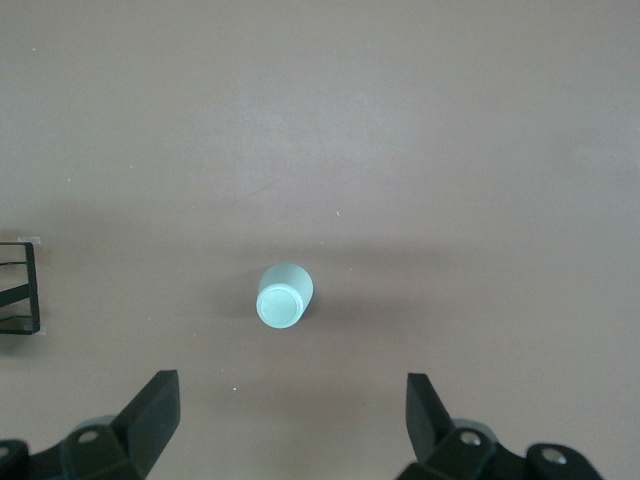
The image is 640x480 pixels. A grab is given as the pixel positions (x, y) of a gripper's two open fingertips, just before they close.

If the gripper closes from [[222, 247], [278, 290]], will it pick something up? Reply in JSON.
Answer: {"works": false, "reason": "finger_hits_object"}

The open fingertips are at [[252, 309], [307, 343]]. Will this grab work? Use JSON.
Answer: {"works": false, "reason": "slips"}

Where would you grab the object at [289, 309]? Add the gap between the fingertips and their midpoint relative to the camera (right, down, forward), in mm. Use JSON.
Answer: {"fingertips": [[252, 285], [313, 305]], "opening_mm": 81, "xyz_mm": [-50, 69, 493]}

